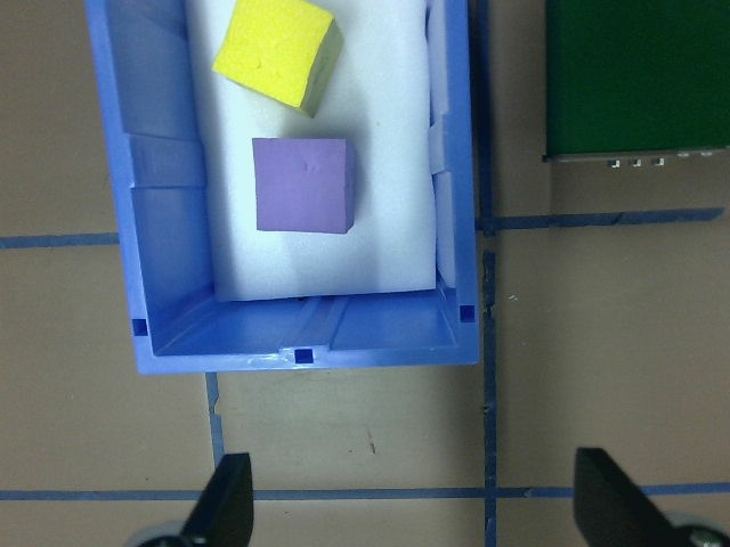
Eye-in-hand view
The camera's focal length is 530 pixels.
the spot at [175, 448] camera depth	480 mm.
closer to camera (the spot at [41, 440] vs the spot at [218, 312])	The spot at [218, 312].
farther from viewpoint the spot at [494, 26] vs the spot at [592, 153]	The spot at [494, 26].
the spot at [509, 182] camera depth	417 mm.
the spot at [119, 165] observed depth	299 mm.
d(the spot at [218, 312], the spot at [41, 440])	248 mm.
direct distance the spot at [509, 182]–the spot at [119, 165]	279 mm.
